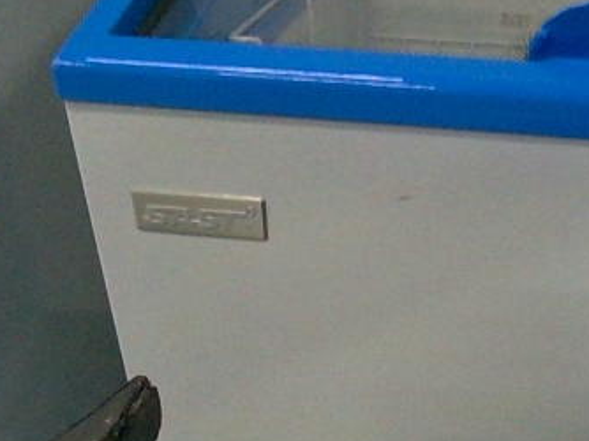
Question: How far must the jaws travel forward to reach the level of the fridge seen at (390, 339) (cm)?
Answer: 23.4 centimetres

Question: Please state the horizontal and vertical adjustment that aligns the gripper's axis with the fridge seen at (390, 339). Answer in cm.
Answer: right by 0.2 centimetres, down by 16.0 centimetres

